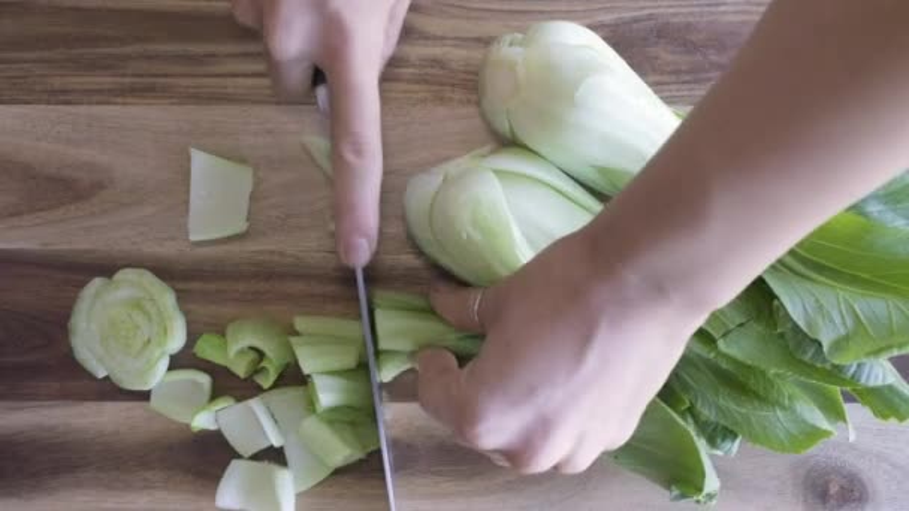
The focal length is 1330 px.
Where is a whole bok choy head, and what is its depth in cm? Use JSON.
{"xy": [573, 103], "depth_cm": 53.5}
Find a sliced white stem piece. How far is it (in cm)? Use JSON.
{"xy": [217, 196], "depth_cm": 56.8}
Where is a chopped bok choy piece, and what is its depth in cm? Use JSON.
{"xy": [127, 327], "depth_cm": 56.2}
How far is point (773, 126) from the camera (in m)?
0.379
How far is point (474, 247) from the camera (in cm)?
52.9
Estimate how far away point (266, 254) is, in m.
0.570
